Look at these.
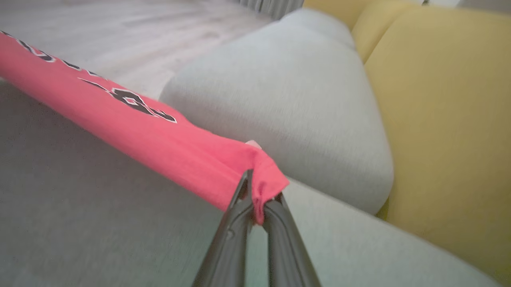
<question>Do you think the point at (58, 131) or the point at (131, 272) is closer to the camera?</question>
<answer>The point at (131, 272).</answer>
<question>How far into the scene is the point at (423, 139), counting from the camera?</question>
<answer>44.3 centimeters.</answer>
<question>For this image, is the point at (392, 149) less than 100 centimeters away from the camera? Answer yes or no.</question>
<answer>Yes.</answer>
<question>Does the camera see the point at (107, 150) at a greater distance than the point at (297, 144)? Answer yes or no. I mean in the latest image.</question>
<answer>No.</answer>
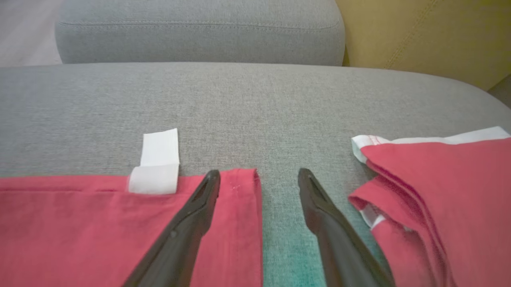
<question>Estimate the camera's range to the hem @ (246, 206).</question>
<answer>11.6 centimeters.</answer>
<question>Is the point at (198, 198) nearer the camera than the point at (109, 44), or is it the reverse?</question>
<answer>The point at (198, 198).</answer>
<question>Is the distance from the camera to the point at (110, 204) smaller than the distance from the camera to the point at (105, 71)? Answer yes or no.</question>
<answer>Yes.</answer>
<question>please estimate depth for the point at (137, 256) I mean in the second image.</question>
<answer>10.3 centimeters.</answer>
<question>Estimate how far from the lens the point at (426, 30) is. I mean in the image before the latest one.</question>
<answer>64.3 centimeters.</answer>
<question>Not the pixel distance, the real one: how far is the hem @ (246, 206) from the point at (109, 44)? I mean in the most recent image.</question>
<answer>38.6 centimeters.</answer>
